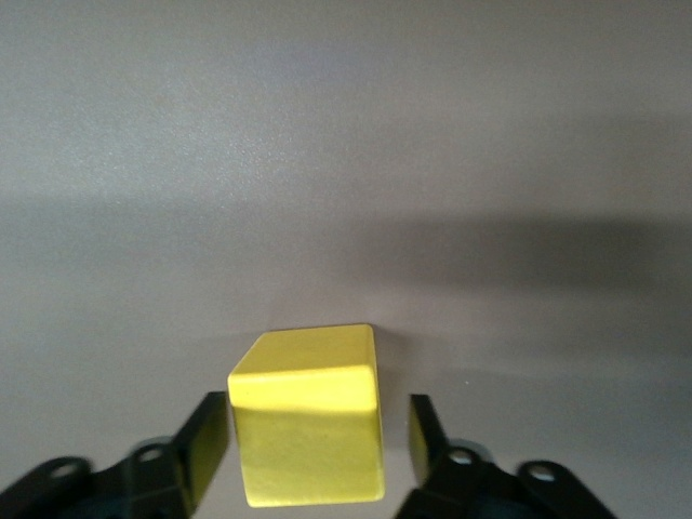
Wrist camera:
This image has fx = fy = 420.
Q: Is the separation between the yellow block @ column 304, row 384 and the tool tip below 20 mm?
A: No.
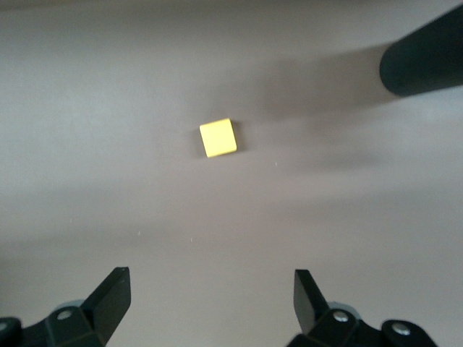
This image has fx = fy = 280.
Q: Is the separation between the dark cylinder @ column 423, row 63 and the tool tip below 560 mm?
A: Yes.
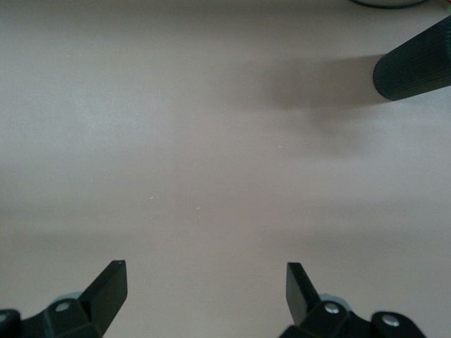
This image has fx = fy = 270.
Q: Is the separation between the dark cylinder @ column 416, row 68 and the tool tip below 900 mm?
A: Yes.
